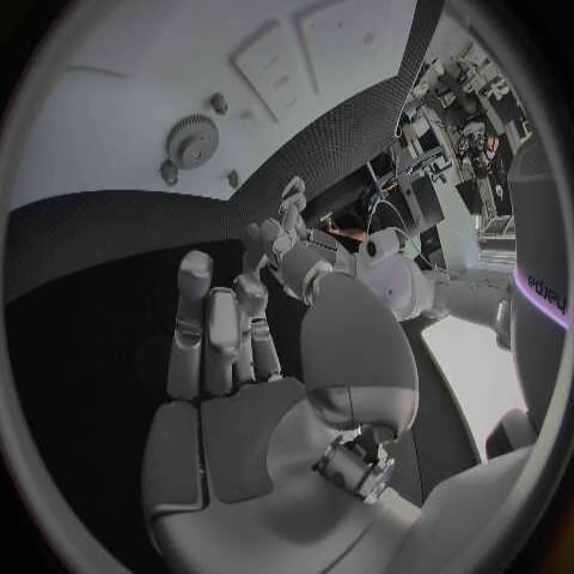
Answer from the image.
Of the spot at pixel (x=309, y=134) and the toothed gear located at (x=191, y=140), the lower depth value goes to the toothed gear located at (x=191, y=140).
The 3D distance between the spot at pixel (x=317, y=205) and the toothed gear located at (x=191, y=140) comes to 1.225 m.
The picture puts the spot at pixel (x=181, y=195) at a depth of 0.216 m.
